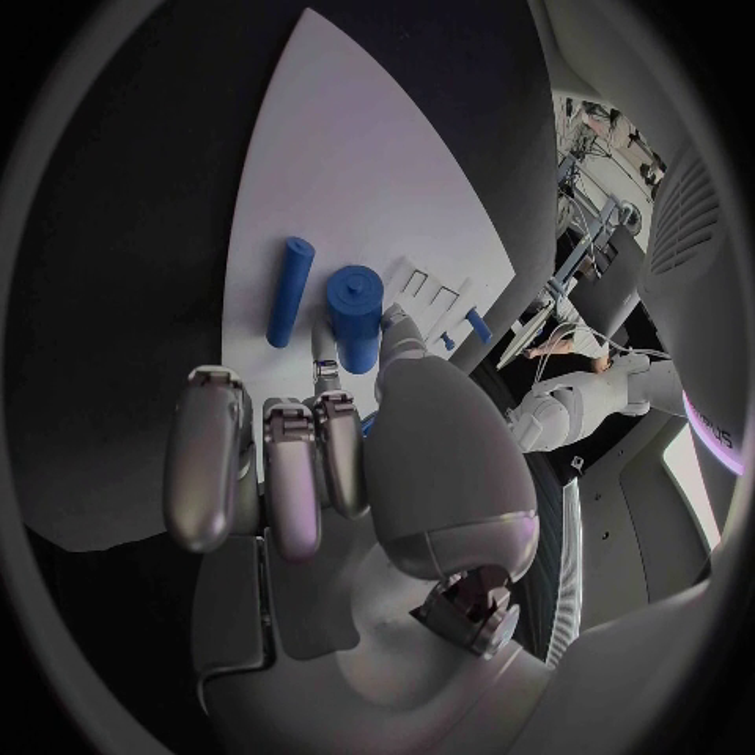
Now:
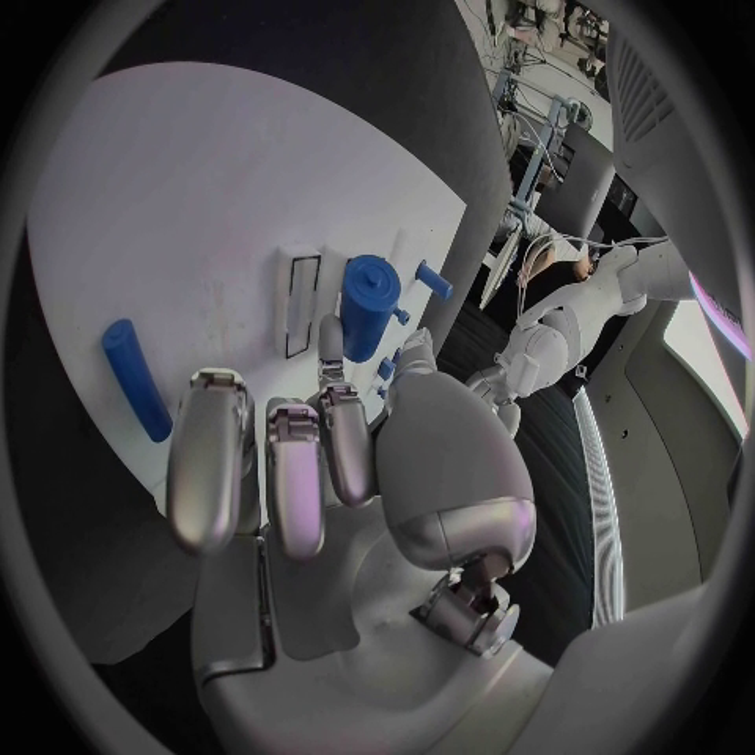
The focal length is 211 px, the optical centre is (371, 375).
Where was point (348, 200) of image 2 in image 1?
[448, 243]
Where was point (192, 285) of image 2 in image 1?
[348, 247]
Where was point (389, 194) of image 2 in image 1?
[471, 248]
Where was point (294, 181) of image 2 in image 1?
[428, 216]
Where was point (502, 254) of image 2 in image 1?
[529, 324]
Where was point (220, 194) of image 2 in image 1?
[391, 199]
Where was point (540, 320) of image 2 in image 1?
[551, 392]
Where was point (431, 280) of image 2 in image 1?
[476, 324]
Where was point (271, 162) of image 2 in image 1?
[422, 197]
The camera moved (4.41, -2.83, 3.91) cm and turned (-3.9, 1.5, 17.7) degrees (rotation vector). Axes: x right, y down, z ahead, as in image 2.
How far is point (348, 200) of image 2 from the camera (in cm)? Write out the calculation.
In image 1: (448, 243)
Lens distortion: too large to triangulate
Depth by eye ≈ 11.5 cm
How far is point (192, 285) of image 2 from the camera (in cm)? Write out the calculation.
In image 1: (348, 247)
Lens distortion: too large to triangulate
Depth by eye ≈ 7.1 cm
